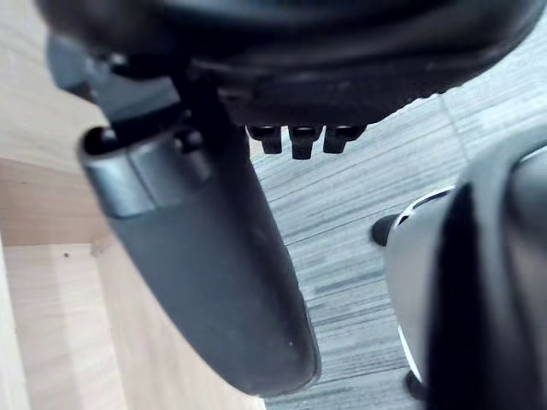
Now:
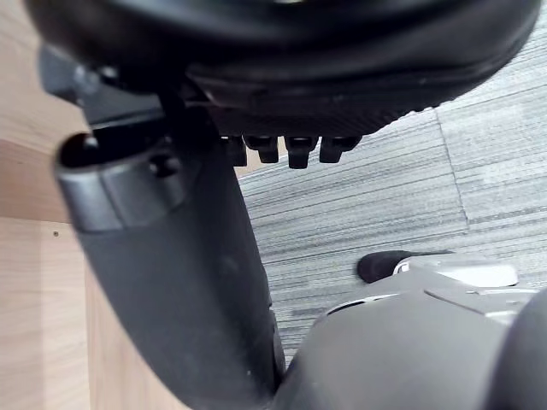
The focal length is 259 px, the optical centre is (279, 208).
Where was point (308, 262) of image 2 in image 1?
[322, 239]
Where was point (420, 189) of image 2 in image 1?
[422, 146]
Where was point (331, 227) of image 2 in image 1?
[339, 200]
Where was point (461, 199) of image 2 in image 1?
[465, 148]
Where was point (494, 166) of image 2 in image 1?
[491, 109]
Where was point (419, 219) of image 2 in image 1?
[426, 177]
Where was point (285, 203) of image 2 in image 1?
[290, 185]
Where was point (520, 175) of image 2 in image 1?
[517, 115]
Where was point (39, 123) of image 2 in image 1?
[37, 134]
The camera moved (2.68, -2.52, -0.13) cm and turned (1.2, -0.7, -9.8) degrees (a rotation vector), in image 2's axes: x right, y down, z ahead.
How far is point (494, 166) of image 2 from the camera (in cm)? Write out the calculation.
In image 1: (491, 109)
Lens distortion: small
With the camera's turn undone = (491, 109) rotated by (-1.2, 0.7, 9.8) degrees = (508, 152)
Disparity in x = 508 - 494 = 14 px
Pixels from centre = 508 - 279 = 229 px
Depth = (focal length * move right - pixels from centre * move ahead) / disparity = (259 * 2.68 - 229 * (-0.13)) / 14 = (694.12 - (-29.77)) / 14 = 723.89 / 14 = 51.7 cm
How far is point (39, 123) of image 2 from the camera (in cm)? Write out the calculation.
In image 1: (37, 134)
Lens distortion: small
With the camera's turn undone = (37, 134) rotated by (-1.2, 0.7, 9.8) degrees = (60, 102)
Disparity in x = 60 - 39 = 21 px
Pixels from centre = 60 - 279 = -219 px
Depth = (focal length * move right - pixels from centre * move ahead) / disparity = (259 * 2.68 - (-219) * (-0.13)) / 21 = (694.12 - 28.47) / 21 = 665.65 / 21 = 31.7 cm
